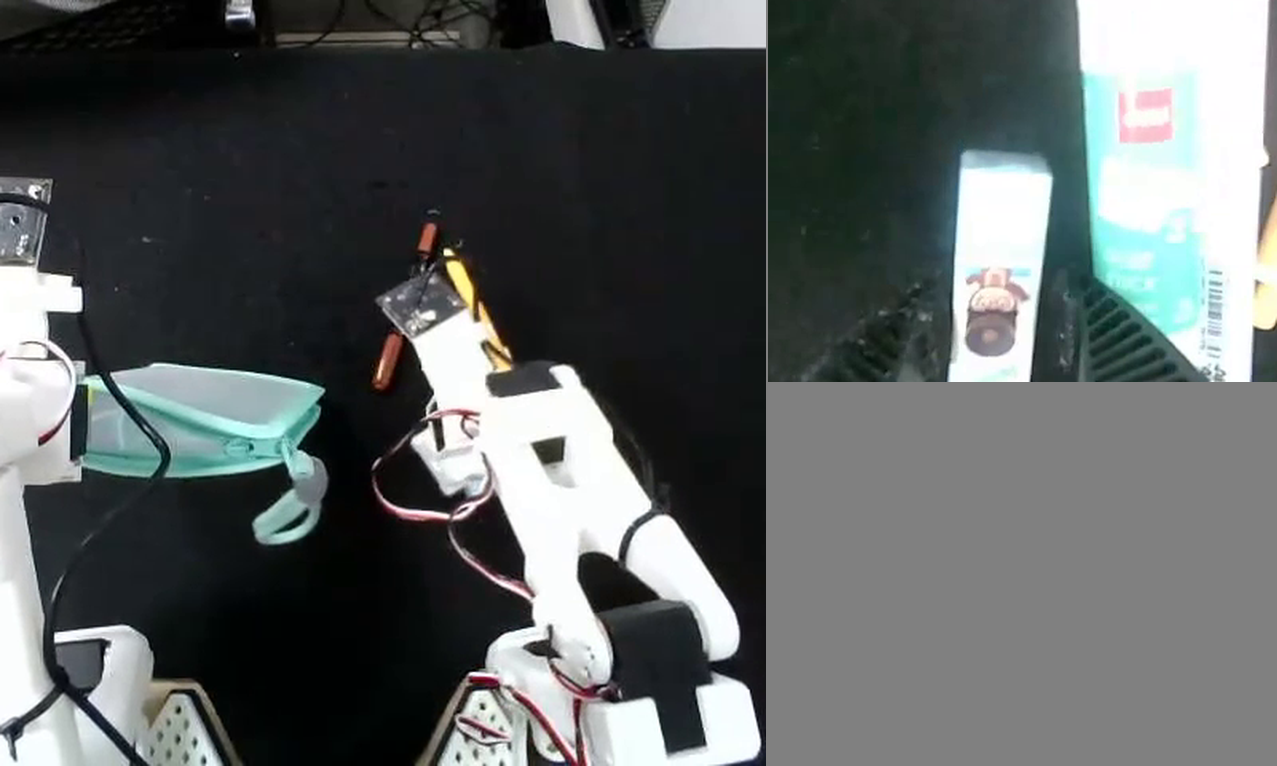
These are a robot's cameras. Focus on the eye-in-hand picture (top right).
From the viewpoint of this photo, the small white eraser at x=999, y=228 is 11.1 cm away.
The estimated distance from the small white eraser at x=999, y=228 to the spot at pixel x=913, y=54 is 3.6 cm.
The vector from the spot at pixel x=808, y=284 to the spot at pixel x=1095, y=135 has a length of 6.6 cm.
The picture puts the spot at pixel x=1138, y=268 at a depth of 11.6 cm.
The z-distance from the camera to the spot at pixel x=1123, y=195 is 11.2 cm.
The depth of the spot at pixel x=1052, y=216 is 12.4 cm.
